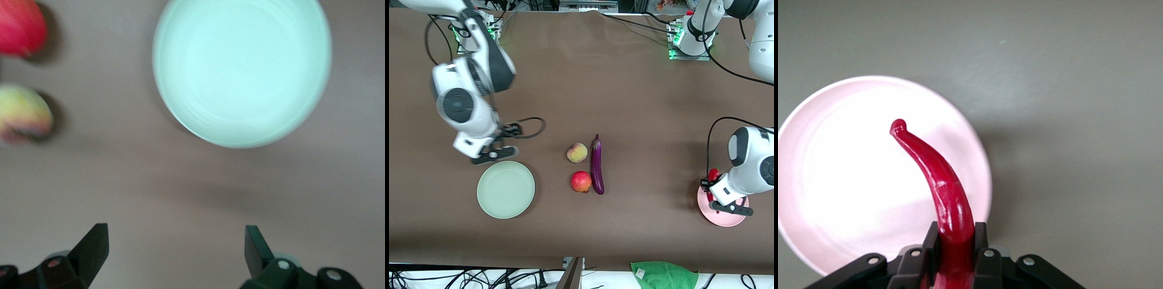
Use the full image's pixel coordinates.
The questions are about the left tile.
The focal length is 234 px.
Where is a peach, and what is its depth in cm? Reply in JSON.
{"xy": [23, 115], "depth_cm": 27.4}
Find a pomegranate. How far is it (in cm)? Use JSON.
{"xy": [21, 27], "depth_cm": 25.9}
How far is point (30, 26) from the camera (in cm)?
26.5
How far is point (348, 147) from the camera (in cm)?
36.0
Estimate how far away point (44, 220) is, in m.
0.385
